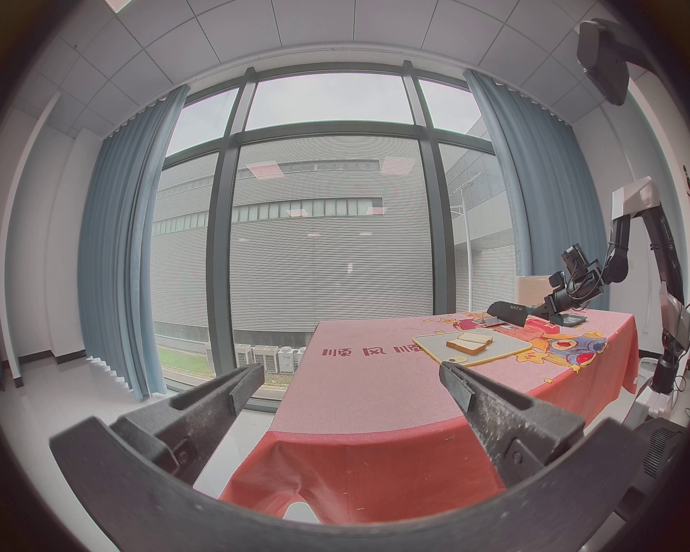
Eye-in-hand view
1. How far off is the spot at pixel (507, 286) from whoever took this picture?
1) 243.2 centimetres 2) 115.5 centimetres 3) 54.9 centimetres 4) 512.0 centimetres
2
2. Find the distance between the spot at pixel (462, 258) and the spot at pixel (376, 215).
1) 40.2 centimetres 2) 14.9 centimetres 3) 24.5 centimetres 4) 66.1 centimetres
4
3. What's the distance from my viewpoint to the spot at pixel (439, 327)?
1) 29.2 centimetres 2) 57.5 centimetres
2
4. What depth does the camera see the spot at pixel (376, 215) at?
1) 194.1 centimetres 2) 119.9 centimetres
2
5. Roughly how far is the spot at pixel (383, 152) from the spot at pixel (439, 327) in the actual scene?
1) 122.2 centimetres 2) 57.4 centimetres
1
6. Determine whether the spot at pixel (383, 152) is located at a distance greater than 300 centimetres from the camera.
1) No 2) Yes
1
7. What distance separates the spot at pixel (507, 286) from the spot at pixel (461, 325)?
1) 170.2 centimetres 2) 474.4 centimetres 3) 284.2 centimetres 4) 102.0 centimetres
4
